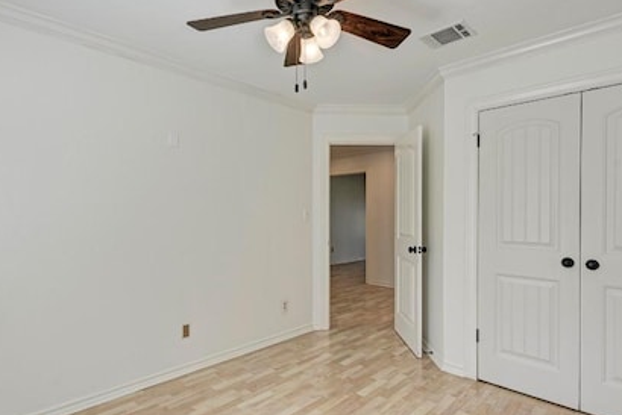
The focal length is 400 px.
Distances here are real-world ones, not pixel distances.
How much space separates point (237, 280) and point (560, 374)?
8.08 ft

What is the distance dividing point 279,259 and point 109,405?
182 centimetres

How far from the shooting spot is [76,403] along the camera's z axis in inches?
98.5

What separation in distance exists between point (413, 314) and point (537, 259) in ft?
3.93

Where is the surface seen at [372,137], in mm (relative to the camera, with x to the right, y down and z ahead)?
(638, -734, 4182)

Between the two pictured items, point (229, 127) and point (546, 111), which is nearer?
point (546, 111)

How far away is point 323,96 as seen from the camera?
3796mm

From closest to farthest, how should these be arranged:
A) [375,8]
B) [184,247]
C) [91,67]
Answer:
[375,8] < [91,67] < [184,247]

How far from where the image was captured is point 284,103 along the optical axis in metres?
3.88

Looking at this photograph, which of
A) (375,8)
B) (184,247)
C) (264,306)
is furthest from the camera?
(264,306)

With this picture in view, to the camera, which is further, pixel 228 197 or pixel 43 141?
pixel 228 197

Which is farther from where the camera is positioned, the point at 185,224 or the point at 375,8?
the point at 185,224

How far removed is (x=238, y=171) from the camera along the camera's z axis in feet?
11.5

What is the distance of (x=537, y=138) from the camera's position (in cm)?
268

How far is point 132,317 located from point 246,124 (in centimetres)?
183

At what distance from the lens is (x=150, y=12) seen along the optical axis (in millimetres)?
2237

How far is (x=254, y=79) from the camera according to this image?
10.9 feet

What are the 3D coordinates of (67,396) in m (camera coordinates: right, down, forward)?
(-1.53, 1.18, 2.47)

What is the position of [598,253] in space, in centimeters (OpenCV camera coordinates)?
(174, 28, 244)

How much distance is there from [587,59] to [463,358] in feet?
7.15

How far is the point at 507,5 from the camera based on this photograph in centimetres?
217

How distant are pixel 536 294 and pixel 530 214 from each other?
21.3 inches

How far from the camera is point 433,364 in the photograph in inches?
128
